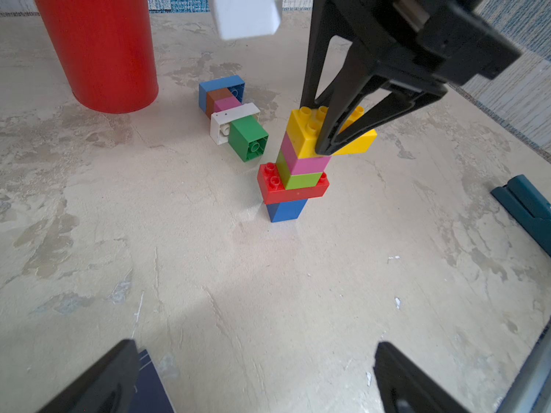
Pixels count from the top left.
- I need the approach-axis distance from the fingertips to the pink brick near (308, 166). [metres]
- 0.131 metres more.
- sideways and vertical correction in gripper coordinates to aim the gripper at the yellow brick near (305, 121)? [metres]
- It's 0.035 metres right and 0.062 metres up in the gripper's frame.
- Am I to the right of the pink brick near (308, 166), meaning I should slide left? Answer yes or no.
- No.
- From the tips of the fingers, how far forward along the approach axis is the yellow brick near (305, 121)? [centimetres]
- About 13.1 centimetres, forward only.
